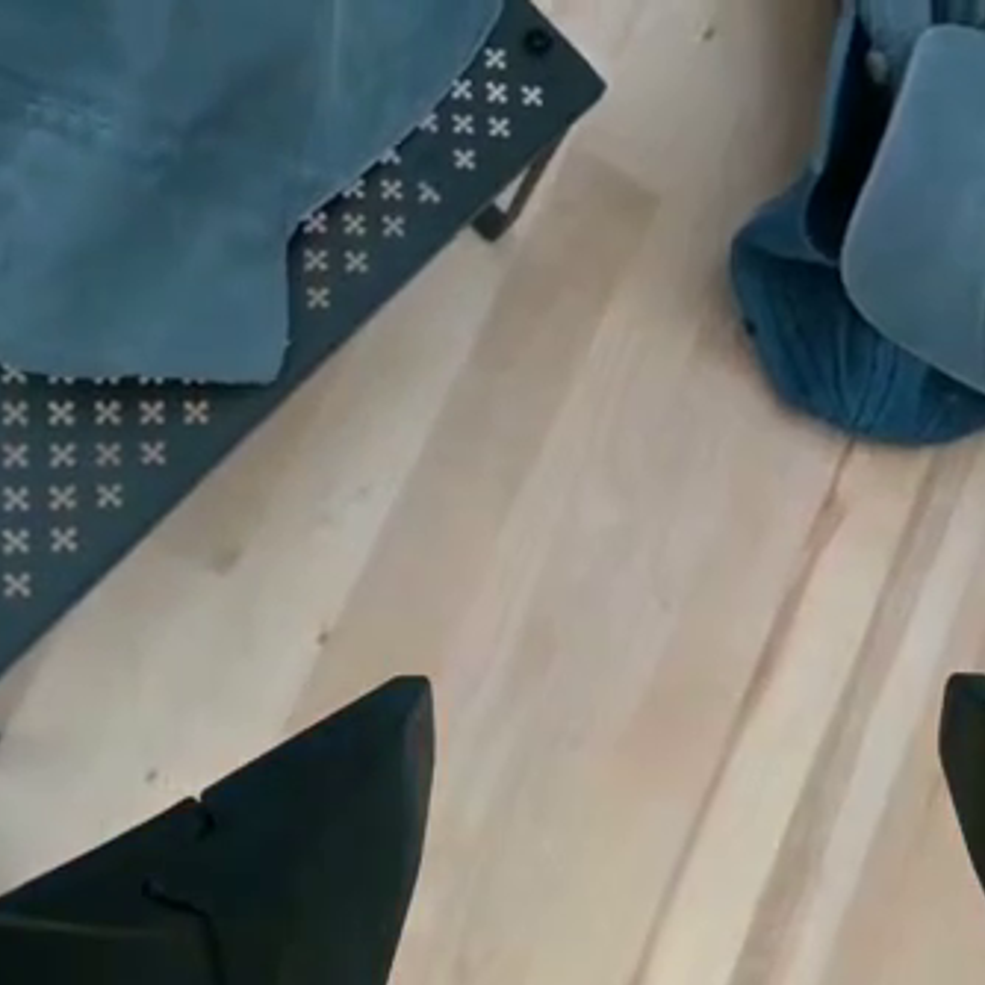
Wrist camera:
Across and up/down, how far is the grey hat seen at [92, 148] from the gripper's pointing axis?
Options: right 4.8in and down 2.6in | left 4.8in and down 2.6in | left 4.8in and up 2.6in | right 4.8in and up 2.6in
left 4.8in and up 2.6in
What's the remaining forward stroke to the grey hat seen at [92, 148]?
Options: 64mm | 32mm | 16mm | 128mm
128mm
